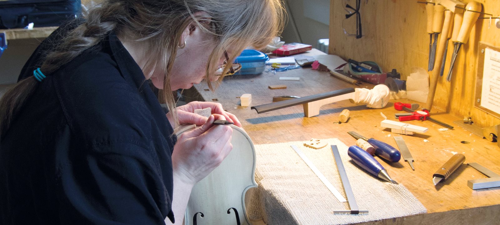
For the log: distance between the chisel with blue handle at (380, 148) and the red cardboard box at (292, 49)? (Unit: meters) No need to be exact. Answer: 1.1 meters
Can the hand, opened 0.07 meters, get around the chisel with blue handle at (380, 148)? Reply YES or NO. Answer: YES
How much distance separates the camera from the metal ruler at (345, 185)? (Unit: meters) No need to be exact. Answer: 1.1 meters
